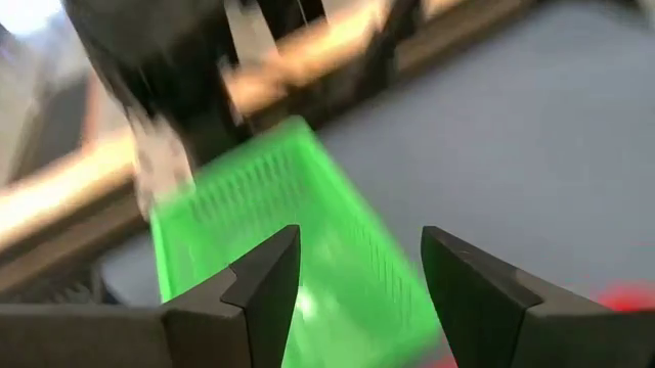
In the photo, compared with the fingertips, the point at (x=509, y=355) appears lower.
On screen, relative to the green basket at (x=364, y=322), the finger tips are higher.
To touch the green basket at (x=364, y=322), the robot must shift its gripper 1.0 cm to the right, 8.7 cm down and 6.0 cm forward.
